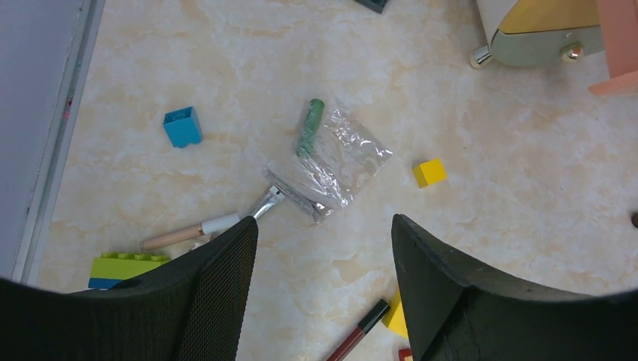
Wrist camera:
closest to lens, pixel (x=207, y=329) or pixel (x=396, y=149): pixel (x=207, y=329)
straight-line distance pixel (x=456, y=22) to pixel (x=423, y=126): 6.2 inches
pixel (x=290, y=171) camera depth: 14.7 inches
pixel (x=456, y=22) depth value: 16.8 inches
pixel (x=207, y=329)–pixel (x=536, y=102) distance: 18.5 inches
